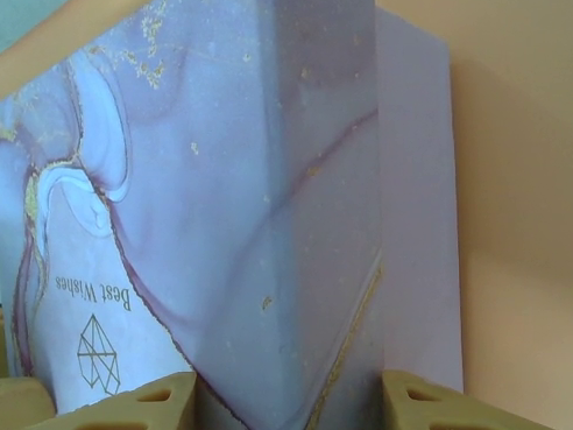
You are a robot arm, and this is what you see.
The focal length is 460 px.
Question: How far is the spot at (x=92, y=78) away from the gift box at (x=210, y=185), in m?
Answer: 0.046

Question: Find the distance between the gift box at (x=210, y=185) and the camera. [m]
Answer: 0.083

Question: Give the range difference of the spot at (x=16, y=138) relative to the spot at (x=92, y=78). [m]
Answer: 0.036

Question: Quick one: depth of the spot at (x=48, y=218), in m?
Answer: 0.132

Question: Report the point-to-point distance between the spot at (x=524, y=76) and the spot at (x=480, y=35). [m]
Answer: 0.016

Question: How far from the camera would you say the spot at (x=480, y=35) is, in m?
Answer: 0.120

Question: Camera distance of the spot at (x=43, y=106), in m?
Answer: 0.125

